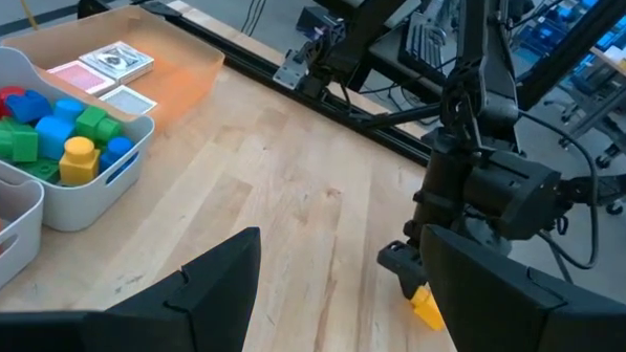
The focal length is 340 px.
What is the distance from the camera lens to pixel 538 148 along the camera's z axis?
3.613 m

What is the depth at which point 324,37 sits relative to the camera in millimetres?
651

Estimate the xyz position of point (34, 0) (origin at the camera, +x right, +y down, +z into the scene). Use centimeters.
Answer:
(-160.9, -101.3, 192.1)

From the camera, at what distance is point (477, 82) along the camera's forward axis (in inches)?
13.79

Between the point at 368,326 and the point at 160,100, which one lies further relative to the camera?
the point at 160,100

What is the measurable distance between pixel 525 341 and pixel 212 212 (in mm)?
409

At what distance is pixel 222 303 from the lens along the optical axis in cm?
7.3

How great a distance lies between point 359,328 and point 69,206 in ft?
1.106

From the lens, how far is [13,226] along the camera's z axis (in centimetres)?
25.3

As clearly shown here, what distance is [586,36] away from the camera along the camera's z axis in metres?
0.546

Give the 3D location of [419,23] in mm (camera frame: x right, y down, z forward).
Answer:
(382, -547, 1220)

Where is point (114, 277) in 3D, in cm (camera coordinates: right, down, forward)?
(-19.7, 10.0, 33.1)

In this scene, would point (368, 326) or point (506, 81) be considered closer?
point (506, 81)

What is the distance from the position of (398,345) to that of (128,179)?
1.246 feet

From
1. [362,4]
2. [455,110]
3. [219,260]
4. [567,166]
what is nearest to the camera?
[219,260]

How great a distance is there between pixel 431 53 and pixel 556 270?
6.427 feet

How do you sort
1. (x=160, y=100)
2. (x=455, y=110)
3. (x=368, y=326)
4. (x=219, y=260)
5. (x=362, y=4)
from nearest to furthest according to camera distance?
(x=219, y=260)
(x=455, y=110)
(x=368, y=326)
(x=160, y=100)
(x=362, y=4)

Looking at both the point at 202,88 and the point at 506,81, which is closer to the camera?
the point at 506,81

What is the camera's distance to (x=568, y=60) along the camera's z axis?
56.8cm

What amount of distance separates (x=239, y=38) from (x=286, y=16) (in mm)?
2808

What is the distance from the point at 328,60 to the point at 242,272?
630 millimetres

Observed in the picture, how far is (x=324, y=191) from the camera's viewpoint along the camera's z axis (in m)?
0.554

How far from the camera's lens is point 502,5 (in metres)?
0.372
